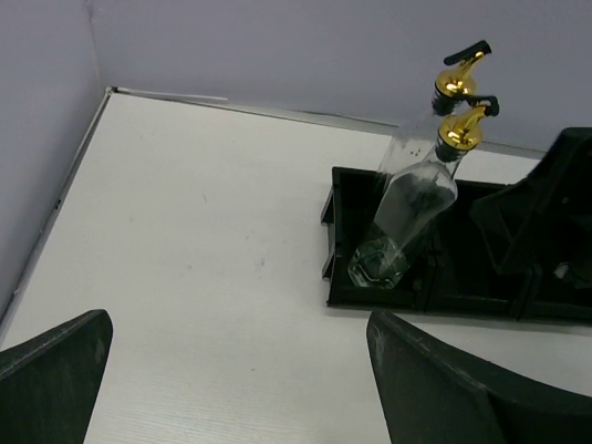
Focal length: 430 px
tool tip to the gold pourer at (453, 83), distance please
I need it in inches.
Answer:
13.5 in
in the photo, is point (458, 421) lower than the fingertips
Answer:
yes
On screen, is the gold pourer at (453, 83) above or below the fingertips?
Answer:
above
